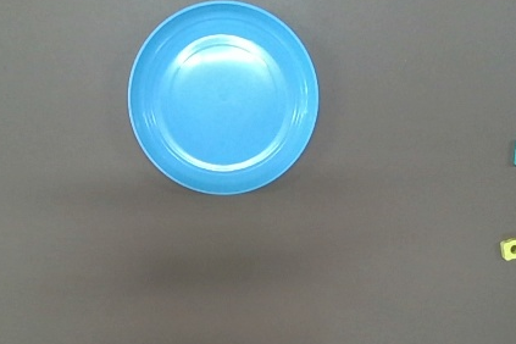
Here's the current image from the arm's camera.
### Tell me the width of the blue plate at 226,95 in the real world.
19.7 cm

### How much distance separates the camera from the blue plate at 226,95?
50.6 cm

